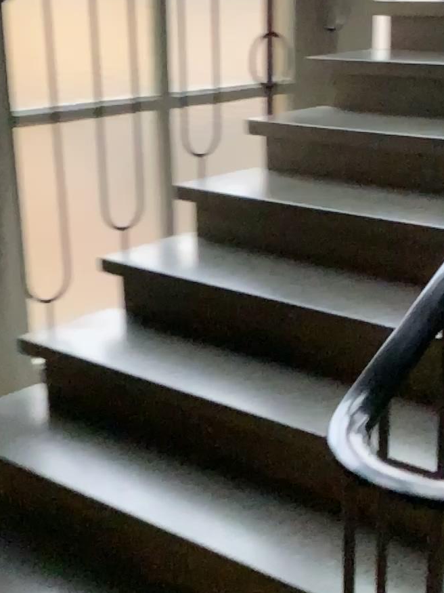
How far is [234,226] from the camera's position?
3.14 m

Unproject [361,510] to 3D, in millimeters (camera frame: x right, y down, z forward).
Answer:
(184, 283, 1425)

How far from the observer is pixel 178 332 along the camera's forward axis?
116 inches

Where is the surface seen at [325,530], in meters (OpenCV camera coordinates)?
(0.21, 0.47, 2.18)

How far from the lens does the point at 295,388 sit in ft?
8.25

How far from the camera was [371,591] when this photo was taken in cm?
187

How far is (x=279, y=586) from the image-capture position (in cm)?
201

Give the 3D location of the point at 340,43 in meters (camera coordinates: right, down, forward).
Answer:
(0.41, -0.87, 3.78)

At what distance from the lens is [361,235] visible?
112 inches

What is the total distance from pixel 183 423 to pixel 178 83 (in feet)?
4.84

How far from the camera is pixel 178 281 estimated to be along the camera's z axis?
9.59 ft

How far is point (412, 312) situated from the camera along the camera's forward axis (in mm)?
1240

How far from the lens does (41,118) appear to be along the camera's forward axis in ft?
11.1
